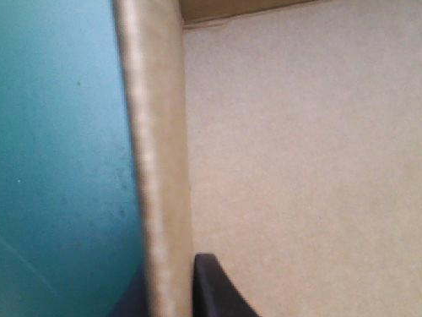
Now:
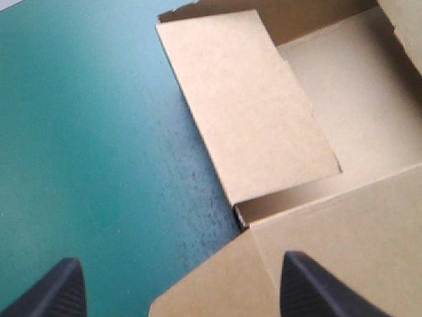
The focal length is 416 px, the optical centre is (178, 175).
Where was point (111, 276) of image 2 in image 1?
out of view
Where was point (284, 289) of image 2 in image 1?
on the gripper
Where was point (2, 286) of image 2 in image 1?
out of view
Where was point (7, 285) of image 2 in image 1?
out of view
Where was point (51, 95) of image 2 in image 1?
out of view
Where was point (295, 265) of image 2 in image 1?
on the gripper
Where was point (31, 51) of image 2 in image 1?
out of view
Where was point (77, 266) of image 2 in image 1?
on the gripper
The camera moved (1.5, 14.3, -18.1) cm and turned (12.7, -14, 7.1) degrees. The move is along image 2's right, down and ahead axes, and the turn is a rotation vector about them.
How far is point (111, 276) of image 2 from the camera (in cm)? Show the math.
Match in image 1: out of view, so can't triangulate
Depth by eye ~ 40.7 cm
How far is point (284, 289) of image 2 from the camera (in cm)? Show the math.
Match in image 1: it moves with the camera, so can't triangulate
Depth by eye ~ 11.5 cm
